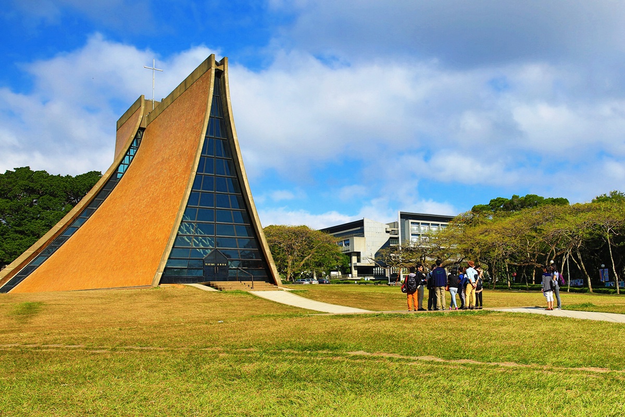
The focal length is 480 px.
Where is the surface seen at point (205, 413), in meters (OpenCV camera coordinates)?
(-1.10, 2.10, 4.95)

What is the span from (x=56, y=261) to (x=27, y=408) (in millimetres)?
26318

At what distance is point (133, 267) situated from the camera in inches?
1004

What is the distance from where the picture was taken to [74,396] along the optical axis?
5.52 meters

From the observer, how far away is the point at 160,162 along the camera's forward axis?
98.6ft

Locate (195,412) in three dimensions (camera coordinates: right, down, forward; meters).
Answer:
(-1.22, 2.11, 4.99)

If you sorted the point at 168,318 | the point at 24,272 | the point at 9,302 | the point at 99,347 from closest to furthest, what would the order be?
the point at 99,347 → the point at 168,318 → the point at 9,302 → the point at 24,272

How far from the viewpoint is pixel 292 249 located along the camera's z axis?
58.3 meters

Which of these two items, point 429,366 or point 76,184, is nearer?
point 429,366

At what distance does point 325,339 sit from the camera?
8.95m

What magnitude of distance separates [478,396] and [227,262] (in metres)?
22.4

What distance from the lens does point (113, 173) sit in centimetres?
3362

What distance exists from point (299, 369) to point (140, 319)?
893cm

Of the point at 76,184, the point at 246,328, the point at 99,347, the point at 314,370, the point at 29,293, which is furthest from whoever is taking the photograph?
the point at 76,184

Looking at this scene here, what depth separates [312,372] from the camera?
643 cm

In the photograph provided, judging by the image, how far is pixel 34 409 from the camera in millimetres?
5125

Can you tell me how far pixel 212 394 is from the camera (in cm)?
552

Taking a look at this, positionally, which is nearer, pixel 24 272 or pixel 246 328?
pixel 246 328

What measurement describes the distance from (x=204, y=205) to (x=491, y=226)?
27.2 m

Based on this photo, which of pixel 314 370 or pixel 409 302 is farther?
pixel 409 302

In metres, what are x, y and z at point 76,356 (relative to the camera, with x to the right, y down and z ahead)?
(-3.79, 2.37, 7.75)

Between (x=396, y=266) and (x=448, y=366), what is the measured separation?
50852mm

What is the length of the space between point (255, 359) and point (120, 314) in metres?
9.40
